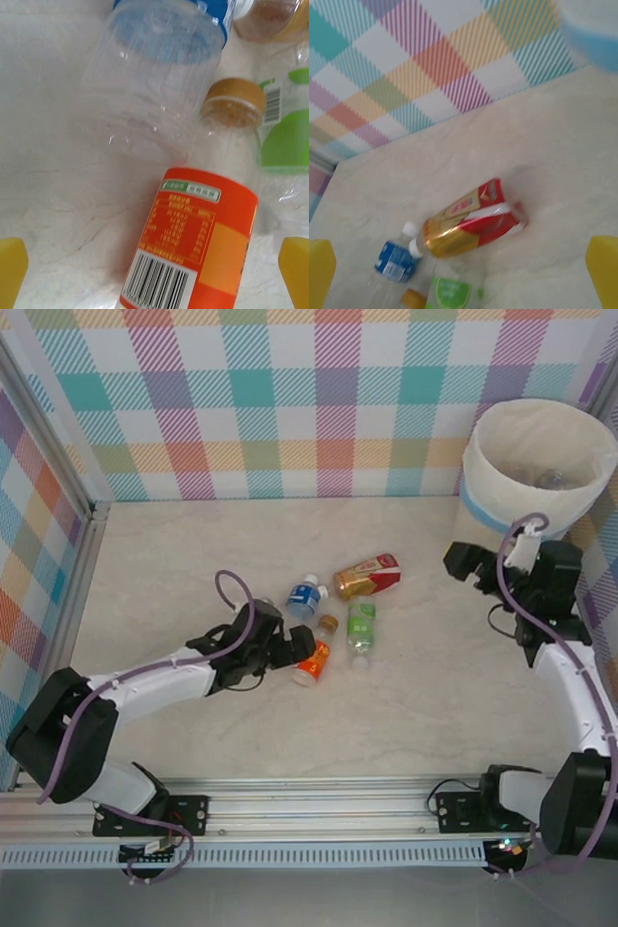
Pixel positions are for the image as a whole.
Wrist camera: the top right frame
What depth does the camera see the red-and-gold bottle at x=471, y=222 at?
Options: 63.5 cm | 16.9 cm | 32.8 cm
32.8 cm
How big is the sideways gap from the hand to the red-and-gold bottle at x=471, y=222, and which way?
right 1.9 cm
